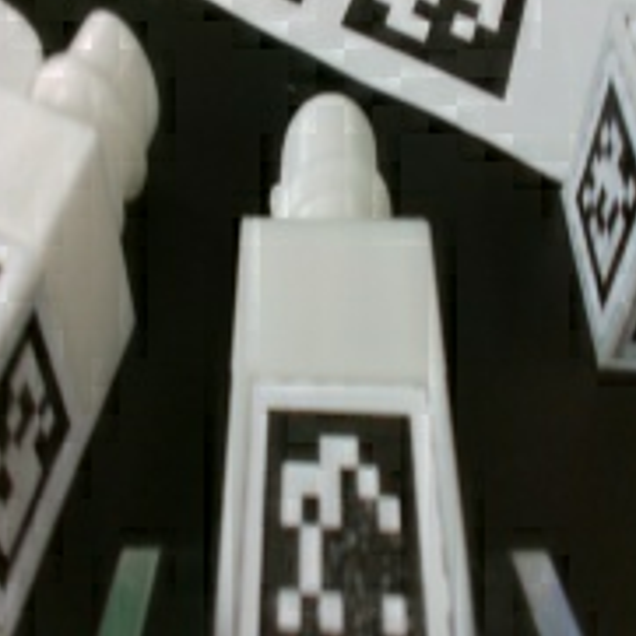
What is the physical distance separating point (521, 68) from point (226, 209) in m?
0.087

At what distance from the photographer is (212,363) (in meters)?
0.118

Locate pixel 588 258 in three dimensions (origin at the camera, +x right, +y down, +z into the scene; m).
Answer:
(0.061, -0.008, 0.128)

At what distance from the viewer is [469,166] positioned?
5.65 inches

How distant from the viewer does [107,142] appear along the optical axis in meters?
0.109

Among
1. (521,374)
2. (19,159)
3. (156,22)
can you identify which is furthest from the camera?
(156,22)

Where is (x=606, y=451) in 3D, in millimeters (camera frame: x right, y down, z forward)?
(57, 15, 114)

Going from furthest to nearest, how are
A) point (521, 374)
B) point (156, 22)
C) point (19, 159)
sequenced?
1. point (156, 22)
2. point (521, 374)
3. point (19, 159)

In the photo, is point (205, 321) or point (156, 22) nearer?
point (205, 321)

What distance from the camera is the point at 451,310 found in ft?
0.413

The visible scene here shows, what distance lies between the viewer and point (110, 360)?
111mm

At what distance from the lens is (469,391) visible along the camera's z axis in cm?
11.8

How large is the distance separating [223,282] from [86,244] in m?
0.035

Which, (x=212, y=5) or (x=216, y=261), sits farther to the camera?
(x=212, y=5)

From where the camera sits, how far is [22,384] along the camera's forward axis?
8.7cm

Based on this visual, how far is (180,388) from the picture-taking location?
0.377ft

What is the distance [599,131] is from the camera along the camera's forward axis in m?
0.125

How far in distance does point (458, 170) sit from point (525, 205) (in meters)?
0.017

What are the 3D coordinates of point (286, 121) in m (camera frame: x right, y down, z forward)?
(-0.008, -0.030, 0.147)

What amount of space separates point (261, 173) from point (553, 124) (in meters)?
0.078

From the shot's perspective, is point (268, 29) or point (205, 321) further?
point (268, 29)

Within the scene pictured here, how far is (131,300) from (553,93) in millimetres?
116

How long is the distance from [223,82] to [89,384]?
0.067 metres
